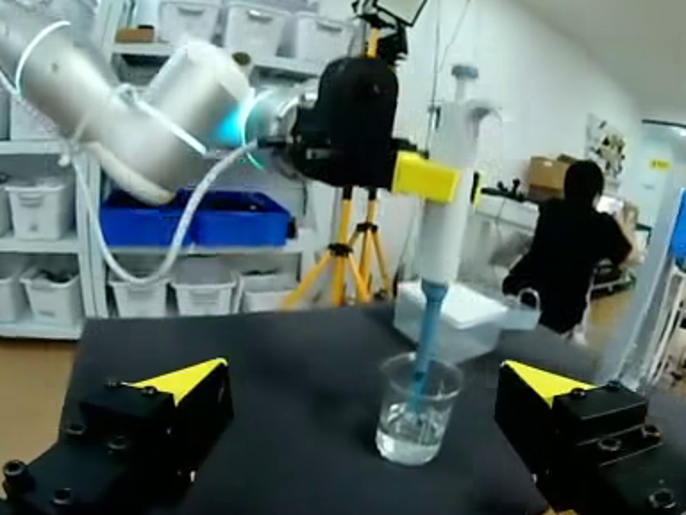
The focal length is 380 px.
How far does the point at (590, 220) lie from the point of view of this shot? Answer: 127.1 centimetres
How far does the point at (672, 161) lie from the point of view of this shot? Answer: 393.8 centimetres
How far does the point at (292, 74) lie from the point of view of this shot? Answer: 165.6 centimetres
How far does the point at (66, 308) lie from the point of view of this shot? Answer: 137.7 centimetres
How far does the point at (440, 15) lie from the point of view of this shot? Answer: 226.5 centimetres
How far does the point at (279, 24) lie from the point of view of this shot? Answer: 144.5 centimetres
